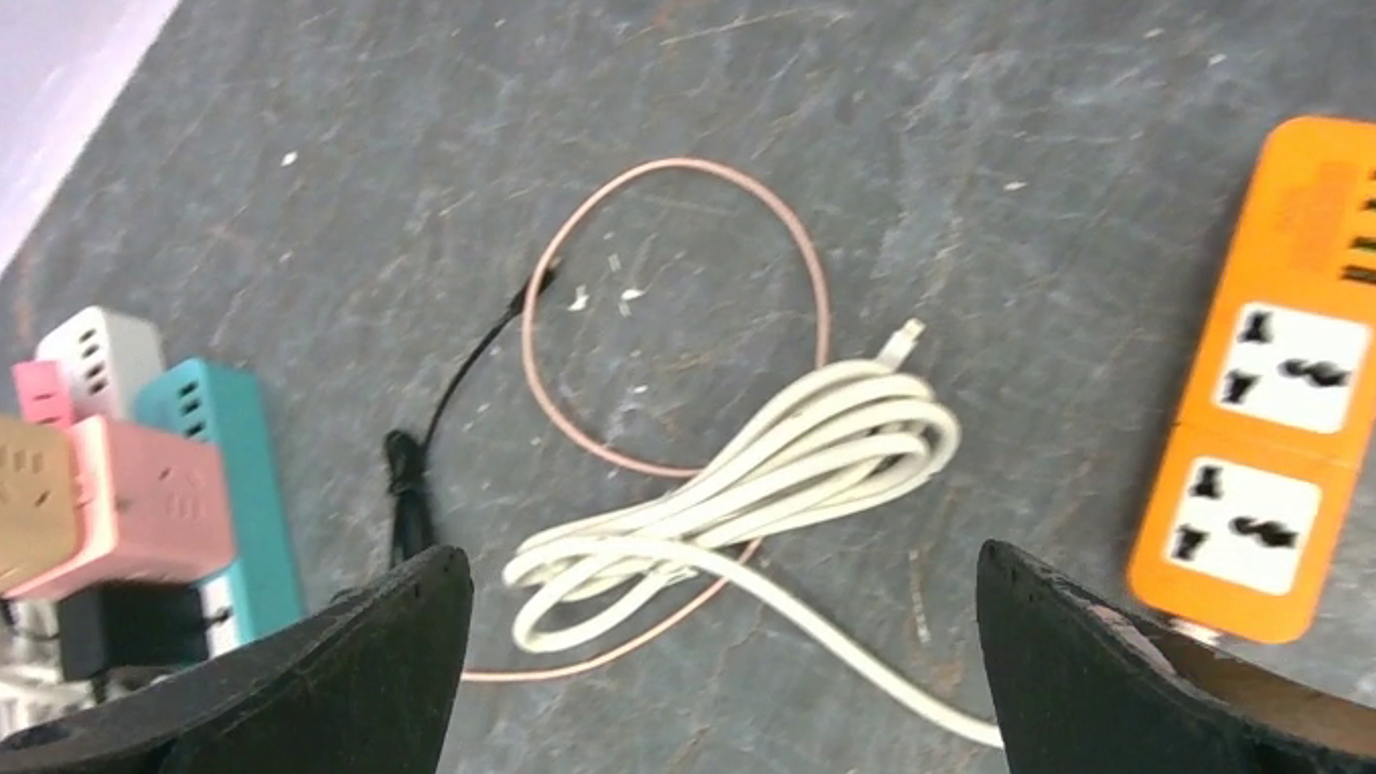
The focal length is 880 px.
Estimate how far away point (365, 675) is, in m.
0.106
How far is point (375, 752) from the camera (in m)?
0.108
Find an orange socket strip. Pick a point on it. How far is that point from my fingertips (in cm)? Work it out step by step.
Where the fingertips would meet: pixel (719, 562), depth ≈ 14.9 cm
Orange socket strip: pixel (1352, 177), depth ≈ 26.0 cm
Forward = object depth − fingertip depth = 26.0 − 14.9 = 11.1 cm
Right of the fingertips ≈ 18.8 cm
Down from the fingertips ≈ -10.1 cm
Total distance = √(forward² + right² + down²) = √(11.1² + 18.8² + (-10.1)²) = 24.1 cm
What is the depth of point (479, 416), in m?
0.391
